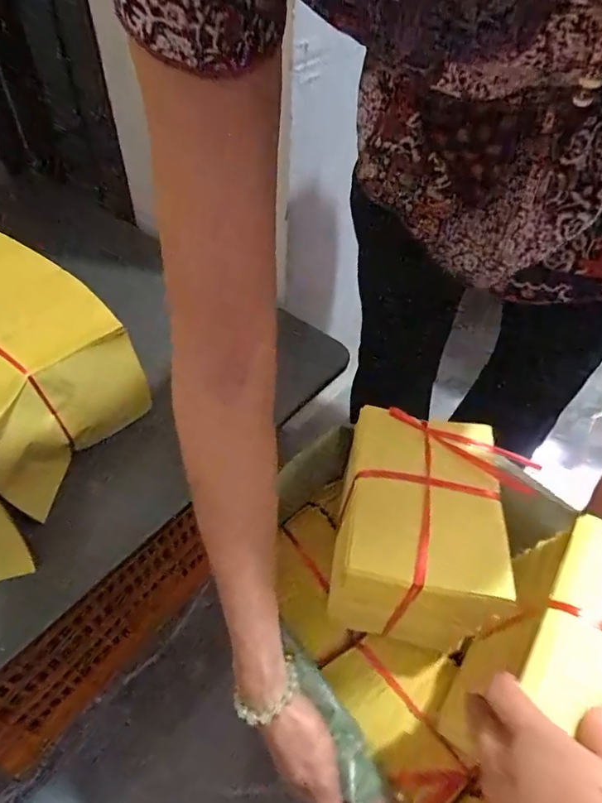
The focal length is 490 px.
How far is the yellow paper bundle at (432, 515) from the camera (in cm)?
44.4
